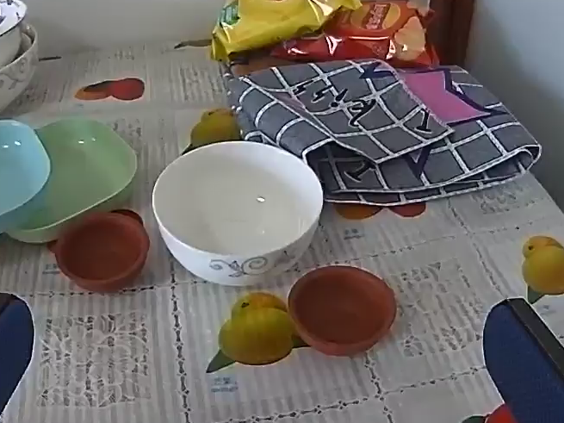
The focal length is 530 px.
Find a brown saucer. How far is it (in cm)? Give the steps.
Position in the image: (342, 308)
Opposite edges: (288, 310), (395, 310)
Span in the image = 395 - 288 = 107 px
True span ≈ 7.1 cm
Depth = focal length · true span / span in the image = 530 · 7.1 / 107 = 35.2 cm
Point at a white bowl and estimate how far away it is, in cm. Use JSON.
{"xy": [237, 208], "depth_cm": 42.4}
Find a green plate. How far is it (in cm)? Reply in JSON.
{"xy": [93, 164], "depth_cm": 49.8}
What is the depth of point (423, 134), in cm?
48.7
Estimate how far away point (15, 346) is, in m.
0.094
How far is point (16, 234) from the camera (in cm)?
39.1
